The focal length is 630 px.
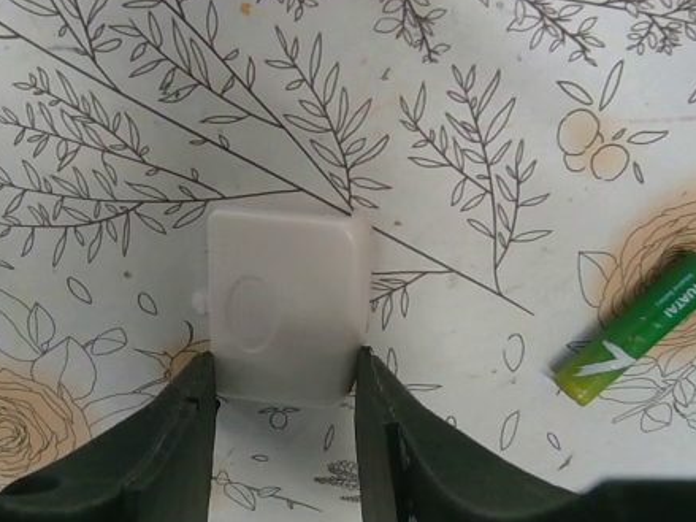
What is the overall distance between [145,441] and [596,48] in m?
0.11

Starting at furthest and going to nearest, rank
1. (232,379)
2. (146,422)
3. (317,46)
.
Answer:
(232,379) → (317,46) → (146,422)

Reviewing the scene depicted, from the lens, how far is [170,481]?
83 mm

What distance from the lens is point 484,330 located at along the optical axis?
153 millimetres

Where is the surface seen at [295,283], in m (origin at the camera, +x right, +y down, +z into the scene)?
(-0.012, 0.005, 0.138)

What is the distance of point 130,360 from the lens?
0.477ft

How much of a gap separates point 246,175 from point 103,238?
3.4 centimetres

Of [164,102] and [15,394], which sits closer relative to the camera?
[164,102]

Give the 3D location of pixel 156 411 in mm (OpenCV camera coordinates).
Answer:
(-32, 25, 102)

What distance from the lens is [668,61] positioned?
0.433ft

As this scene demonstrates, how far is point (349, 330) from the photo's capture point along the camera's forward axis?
14.4cm

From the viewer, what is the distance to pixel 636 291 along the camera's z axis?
0.504 feet

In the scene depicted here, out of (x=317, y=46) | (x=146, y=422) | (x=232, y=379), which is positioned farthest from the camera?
(x=232, y=379)

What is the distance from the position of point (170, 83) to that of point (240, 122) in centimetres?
1.6

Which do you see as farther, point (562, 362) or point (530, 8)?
point (562, 362)

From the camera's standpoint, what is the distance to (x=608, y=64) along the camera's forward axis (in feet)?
0.43

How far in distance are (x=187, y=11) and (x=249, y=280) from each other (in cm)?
5.5

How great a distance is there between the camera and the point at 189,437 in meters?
0.10

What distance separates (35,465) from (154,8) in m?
0.12

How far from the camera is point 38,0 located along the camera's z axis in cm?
11.2

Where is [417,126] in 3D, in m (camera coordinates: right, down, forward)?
(0.014, -0.027, 0.131)

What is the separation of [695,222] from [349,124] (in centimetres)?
8.3

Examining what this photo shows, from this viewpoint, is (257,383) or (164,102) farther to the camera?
(257,383)
